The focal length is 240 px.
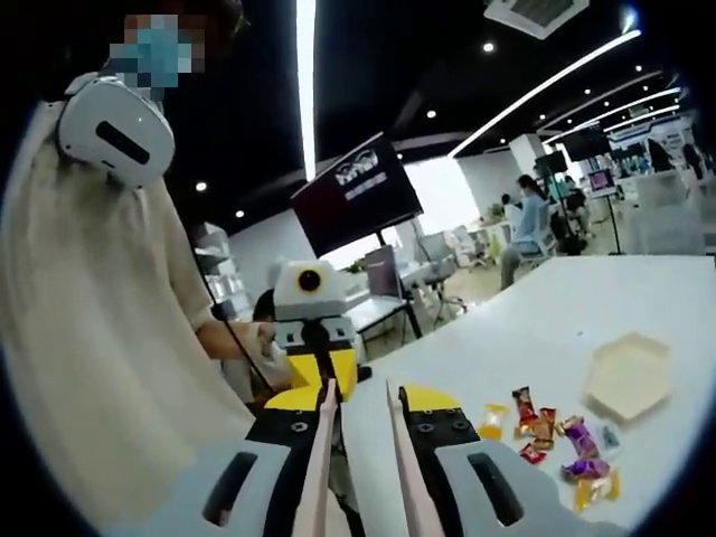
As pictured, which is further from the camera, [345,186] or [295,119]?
[295,119]

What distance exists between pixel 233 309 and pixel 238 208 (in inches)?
84.32

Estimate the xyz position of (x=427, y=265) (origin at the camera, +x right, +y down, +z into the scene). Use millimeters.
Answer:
(667, -111, 2359)

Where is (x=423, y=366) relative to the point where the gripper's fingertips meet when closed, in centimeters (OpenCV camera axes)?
(16.2, 20.1, 50.0)

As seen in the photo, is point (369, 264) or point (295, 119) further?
point (295, 119)

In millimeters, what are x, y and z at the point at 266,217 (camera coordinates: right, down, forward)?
(-1961, -1208, 4474)

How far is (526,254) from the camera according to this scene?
205.7 centimetres

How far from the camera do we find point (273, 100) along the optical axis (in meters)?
1.917

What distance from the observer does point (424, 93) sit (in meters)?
2.548

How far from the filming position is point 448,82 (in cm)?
232.3

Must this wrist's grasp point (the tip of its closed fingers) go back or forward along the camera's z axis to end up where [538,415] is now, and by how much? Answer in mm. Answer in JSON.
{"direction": "forward", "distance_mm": 139}

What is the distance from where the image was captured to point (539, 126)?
3825 millimetres

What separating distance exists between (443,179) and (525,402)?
5491 mm

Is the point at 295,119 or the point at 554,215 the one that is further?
the point at 554,215

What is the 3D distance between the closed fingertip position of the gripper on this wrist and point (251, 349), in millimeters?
240

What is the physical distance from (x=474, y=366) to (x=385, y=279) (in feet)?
2.012

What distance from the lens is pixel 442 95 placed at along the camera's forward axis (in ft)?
8.707

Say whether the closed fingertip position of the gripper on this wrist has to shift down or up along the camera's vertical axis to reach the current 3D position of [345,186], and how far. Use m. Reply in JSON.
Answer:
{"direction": "up", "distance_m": 0.434}

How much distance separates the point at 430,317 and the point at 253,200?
11.376 ft

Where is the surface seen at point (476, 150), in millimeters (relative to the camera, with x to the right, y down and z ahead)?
(2862, -3185, 4873)

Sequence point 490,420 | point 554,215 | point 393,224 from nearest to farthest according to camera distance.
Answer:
point 490,420 < point 393,224 < point 554,215

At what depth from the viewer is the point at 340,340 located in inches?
7.89

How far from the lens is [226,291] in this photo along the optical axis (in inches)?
96.39

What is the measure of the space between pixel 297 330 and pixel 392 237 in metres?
4.828

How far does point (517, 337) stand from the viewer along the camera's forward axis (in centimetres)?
53.4

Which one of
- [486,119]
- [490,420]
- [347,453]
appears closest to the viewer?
[490,420]

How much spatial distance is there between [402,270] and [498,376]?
2212mm
